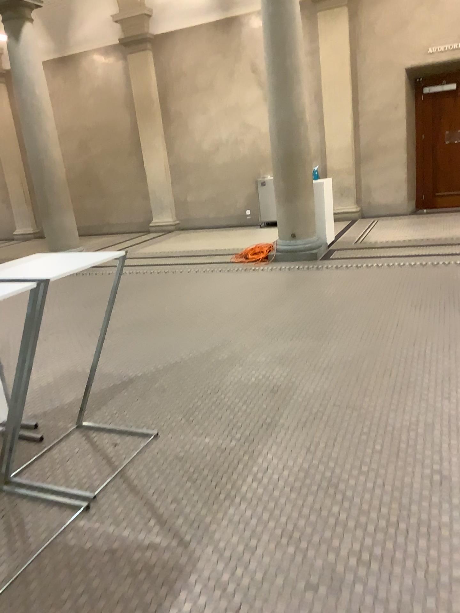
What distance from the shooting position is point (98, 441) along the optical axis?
2.94 metres

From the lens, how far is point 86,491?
8.17 feet

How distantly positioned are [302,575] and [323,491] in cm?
49

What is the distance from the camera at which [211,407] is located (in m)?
3.21

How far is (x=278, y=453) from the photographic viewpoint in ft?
8.71

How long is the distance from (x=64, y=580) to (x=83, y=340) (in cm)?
291

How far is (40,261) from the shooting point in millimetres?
2435

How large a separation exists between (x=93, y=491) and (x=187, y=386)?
1174 mm

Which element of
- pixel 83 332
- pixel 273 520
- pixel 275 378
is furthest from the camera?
pixel 83 332

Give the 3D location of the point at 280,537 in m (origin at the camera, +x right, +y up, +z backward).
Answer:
(0.20, -0.93, -2.07)

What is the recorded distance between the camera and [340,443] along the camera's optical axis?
267cm

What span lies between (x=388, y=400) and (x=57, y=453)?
1945mm

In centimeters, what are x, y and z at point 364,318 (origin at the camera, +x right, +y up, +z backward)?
(119, -11, -450)

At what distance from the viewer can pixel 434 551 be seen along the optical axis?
6.30ft

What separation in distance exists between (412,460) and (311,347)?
5.21 feet

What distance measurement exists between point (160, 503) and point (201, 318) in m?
2.65

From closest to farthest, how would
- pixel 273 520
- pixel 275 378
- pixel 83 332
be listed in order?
1. pixel 273 520
2. pixel 275 378
3. pixel 83 332

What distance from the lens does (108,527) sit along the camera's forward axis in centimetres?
223

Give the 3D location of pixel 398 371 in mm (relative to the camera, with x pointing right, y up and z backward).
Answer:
(1124, -435, -3413)

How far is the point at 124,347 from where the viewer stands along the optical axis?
175 inches

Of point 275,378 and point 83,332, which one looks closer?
point 275,378
